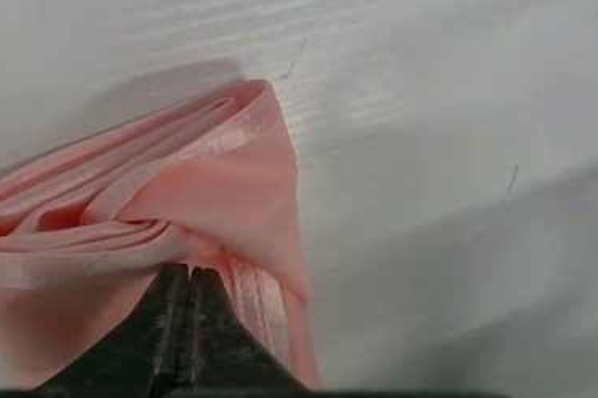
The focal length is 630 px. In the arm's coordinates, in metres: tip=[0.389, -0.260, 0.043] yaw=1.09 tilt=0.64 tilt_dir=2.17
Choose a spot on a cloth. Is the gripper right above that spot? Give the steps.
Cloth: pixel (67, 240)
Where the gripper would land: (177, 258)
Error right in the image: about -0.027 m
Error up in the image: about 0.007 m
Image right, in the arm's axes = (cos(yaw), sin(yaw)) = (cos(1.09), sin(1.09)) = (0.462, 0.887)
Image up, in the arm's axes = (-sin(yaw), cos(yaw)) = (-0.887, 0.462)
Move = error right * image right + error up * image up = -0.027 * (0.462, 0.887) + 0.007 * (-0.887, 0.462) = (-0.019, -0.021) m
New position = tip + move = (0.389, -0.260) + (-0.019, -0.021) = (0.370, -0.281) m
Distance to move = sqrt((-0.019)^2 + (-0.021)^2) = 0.028 m
Lined up (within 0.02 m)? 0.028 >= 0.02, so no
